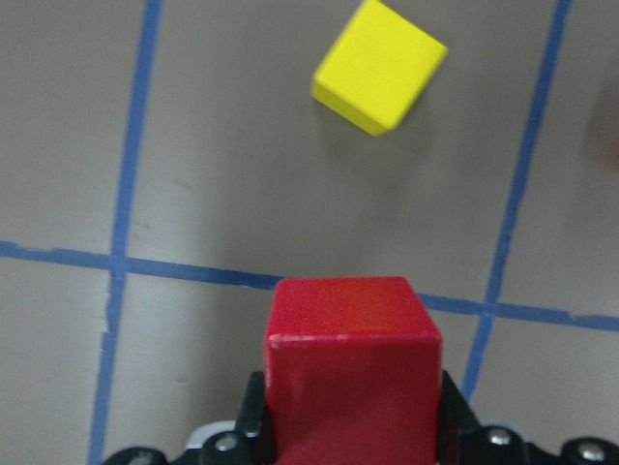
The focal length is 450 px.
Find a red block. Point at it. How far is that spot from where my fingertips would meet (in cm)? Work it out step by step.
Where the fingertips would meet: pixel (346, 395), depth: about 16.0 cm
Red block: pixel (353, 343), depth: about 12.6 cm
Ahead = object depth - fingertip depth = 12.6 - 16.0 = -3.4 cm
Right of the fingertips: about -0.1 cm
Down from the fingertips: about -2.7 cm
Total distance = sqrt(ahead^2 + right^2 + down^2) = sqrt((-3.4)^2 + (-0.1)^2 + (-2.7)^2) = 4.3 cm
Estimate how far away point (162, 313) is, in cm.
28.8
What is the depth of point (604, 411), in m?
0.31
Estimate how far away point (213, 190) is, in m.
0.28
